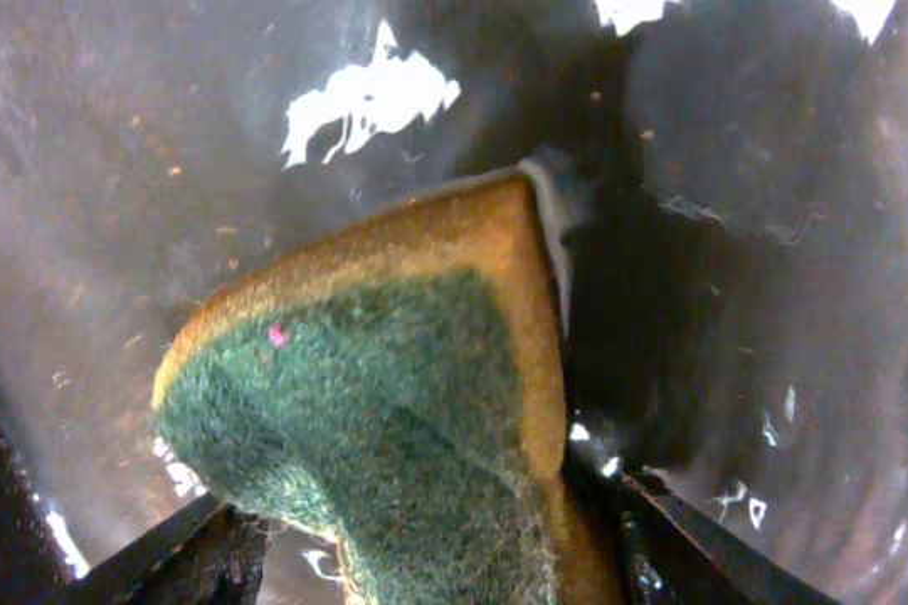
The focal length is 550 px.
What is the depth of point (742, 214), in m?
0.072
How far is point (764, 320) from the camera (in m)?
0.077
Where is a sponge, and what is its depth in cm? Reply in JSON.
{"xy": [362, 405], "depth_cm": 6.7}
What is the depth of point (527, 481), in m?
0.069
